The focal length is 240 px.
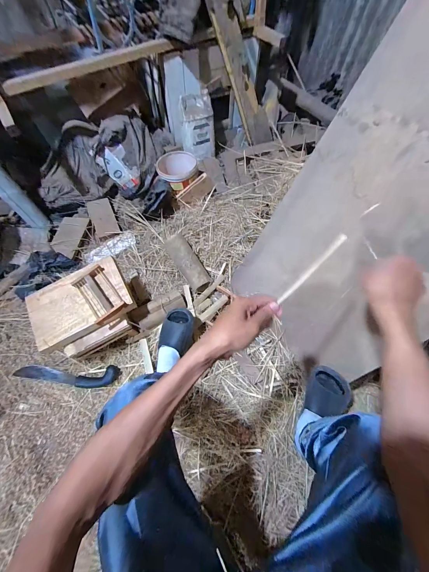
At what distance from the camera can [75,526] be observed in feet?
0.80

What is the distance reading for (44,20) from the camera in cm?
105.4

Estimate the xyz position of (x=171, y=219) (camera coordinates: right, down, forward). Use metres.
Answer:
(-0.180, -0.281, 1.017)

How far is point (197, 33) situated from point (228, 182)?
551 millimetres

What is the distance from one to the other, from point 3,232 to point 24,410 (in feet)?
2.21

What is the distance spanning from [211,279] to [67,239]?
648 mm

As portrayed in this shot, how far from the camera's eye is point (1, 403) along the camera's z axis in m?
0.77

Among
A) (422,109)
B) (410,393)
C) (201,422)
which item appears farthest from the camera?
(201,422)

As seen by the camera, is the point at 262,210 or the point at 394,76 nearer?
the point at 394,76

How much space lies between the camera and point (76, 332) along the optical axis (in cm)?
68.6

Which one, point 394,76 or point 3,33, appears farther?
point 3,33

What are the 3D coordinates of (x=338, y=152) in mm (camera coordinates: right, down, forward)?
(292, -314, 565)

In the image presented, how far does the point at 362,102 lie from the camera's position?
1.684 ft

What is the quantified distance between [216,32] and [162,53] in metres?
0.22

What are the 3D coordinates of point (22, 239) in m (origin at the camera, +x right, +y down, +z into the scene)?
(-0.789, -0.191, 0.986)

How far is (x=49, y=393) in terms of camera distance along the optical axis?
30.59 inches

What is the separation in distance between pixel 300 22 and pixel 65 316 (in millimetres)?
1858

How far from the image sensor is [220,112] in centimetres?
125.1

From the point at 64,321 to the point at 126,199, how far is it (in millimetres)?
687

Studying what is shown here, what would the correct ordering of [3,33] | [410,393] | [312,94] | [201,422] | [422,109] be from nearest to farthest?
[410,393]
[422,109]
[201,422]
[3,33]
[312,94]

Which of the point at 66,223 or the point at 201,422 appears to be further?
the point at 66,223

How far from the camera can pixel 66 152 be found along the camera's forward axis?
1.08m

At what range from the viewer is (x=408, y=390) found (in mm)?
290
